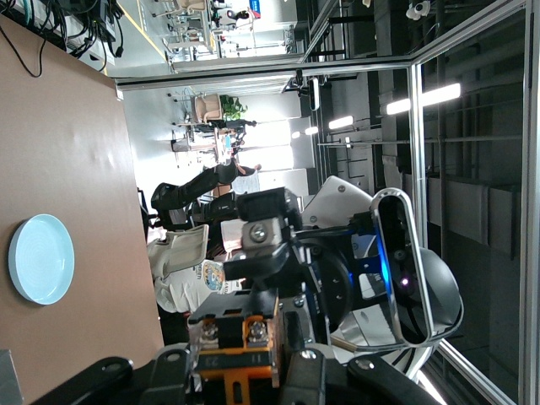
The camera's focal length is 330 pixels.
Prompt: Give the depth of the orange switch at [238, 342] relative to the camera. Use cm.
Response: 10.9 centimetres

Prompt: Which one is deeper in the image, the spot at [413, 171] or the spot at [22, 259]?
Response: the spot at [413, 171]

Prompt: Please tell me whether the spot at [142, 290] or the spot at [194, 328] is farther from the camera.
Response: the spot at [142, 290]

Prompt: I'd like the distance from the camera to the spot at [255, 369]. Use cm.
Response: 10.3 centimetres

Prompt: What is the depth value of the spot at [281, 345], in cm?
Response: 12.2 centimetres

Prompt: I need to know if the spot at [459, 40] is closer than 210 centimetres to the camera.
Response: yes

